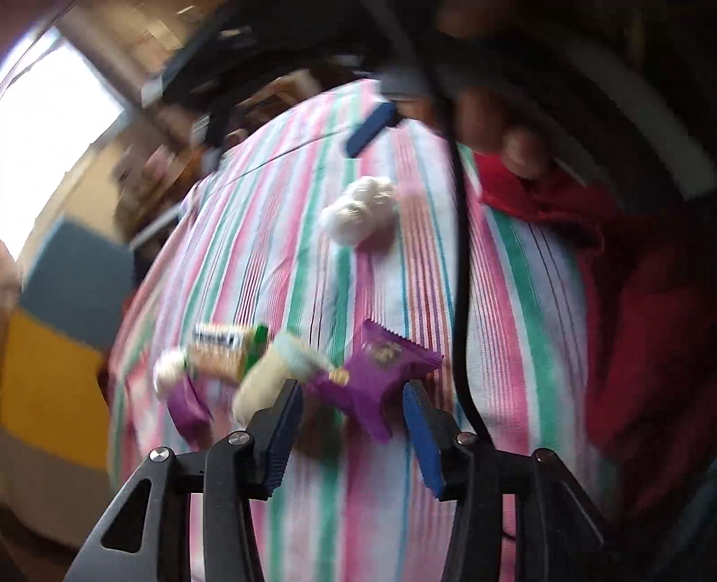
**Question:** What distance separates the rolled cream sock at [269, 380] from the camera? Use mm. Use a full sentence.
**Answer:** The rolled cream sock at [269, 380] lies at roughly 166 mm from the camera.

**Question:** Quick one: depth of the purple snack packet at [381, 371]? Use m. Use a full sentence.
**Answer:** The purple snack packet at [381, 371] sits 0.150 m from the camera.

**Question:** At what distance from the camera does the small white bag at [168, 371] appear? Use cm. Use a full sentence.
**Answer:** The estimated depth of the small white bag at [168, 371] from the camera is 24.4 cm.

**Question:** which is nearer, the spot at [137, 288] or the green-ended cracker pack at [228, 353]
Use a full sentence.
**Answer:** When the spot at [137, 288] and the green-ended cracker pack at [228, 353] are compared by distance to the camera, the closer is the green-ended cracker pack at [228, 353].

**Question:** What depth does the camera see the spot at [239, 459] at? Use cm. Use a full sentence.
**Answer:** The depth of the spot at [239, 459] is 6.7 cm.

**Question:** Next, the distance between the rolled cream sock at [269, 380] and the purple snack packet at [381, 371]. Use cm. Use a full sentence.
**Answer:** The distance of the rolled cream sock at [269, 380] from the purple snack packet at [381, 371] is about 7.1 cm.

